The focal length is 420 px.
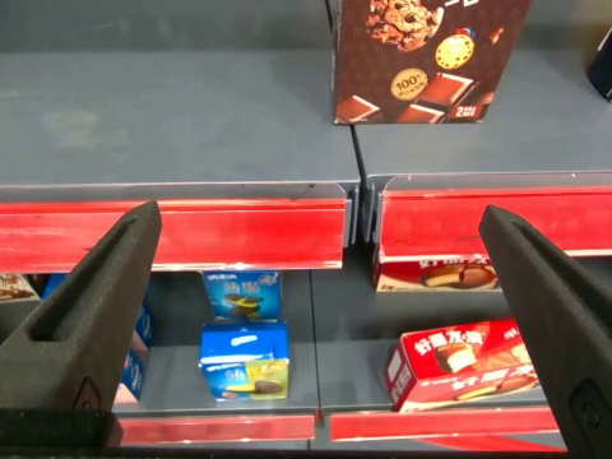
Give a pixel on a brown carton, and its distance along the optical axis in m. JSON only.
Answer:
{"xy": [430, 58], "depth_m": 0.218}

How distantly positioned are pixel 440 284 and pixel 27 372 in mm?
629

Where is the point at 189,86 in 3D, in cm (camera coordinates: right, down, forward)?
(-7.7, -9.5, 27.2)

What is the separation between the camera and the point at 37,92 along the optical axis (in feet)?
0.870

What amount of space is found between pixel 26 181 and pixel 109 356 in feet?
0.579

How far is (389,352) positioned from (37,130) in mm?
503

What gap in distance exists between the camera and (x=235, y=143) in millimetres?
238

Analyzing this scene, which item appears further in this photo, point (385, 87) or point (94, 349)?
point (385, 87)

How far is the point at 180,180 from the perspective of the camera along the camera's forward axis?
8.60 inches

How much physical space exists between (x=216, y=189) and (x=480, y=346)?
41.0cm

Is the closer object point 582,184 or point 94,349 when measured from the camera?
point 94,349

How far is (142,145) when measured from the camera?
235 mm

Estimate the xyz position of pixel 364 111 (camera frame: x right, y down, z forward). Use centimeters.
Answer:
(3.3, -6.8, 24.1)

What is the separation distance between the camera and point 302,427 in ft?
1.817

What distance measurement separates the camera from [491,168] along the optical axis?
227 mm

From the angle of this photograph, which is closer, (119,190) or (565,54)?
(119,190)

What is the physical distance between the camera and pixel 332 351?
0.593 metres

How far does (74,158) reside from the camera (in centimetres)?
22.8
